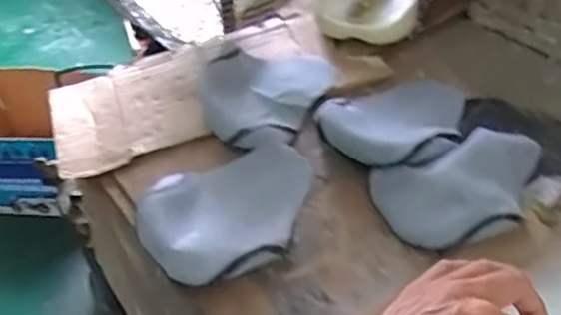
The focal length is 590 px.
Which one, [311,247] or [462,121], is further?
[462,121]

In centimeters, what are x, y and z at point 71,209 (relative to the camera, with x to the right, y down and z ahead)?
(-48.0, 12.0, 136.2)

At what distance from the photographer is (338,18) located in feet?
3.822

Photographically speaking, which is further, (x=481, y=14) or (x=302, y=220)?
(x=481, y=14)

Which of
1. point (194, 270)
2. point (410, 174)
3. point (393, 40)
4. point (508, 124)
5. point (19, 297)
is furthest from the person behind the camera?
point (19, 297)

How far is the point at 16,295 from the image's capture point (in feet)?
5.678

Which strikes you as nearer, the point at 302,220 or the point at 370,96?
the point at 302,220

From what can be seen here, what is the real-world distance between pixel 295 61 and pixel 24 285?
1138 mm

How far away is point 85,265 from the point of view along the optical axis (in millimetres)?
1705

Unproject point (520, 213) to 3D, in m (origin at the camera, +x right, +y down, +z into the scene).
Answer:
(0.347, 0.081, 0.857)

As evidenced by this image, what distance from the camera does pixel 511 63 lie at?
1132mm

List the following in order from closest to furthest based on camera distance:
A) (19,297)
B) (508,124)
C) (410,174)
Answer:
(410,174), (508,124), (19,297)

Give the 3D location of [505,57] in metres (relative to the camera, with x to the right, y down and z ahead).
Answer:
(0.431, -0.192, 1.138)

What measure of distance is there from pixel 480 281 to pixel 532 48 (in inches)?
34.00

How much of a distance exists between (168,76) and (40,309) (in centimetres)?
94.6

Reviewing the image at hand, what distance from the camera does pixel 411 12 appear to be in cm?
112.7

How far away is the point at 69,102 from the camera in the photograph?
1.080 m

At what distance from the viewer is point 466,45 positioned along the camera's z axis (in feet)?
3.792

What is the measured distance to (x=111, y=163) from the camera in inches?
39.24

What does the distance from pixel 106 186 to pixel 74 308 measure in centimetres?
84.4

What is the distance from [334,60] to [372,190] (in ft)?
1.174

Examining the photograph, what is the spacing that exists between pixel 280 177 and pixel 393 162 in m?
0.176

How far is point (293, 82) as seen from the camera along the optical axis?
1114 millimetres
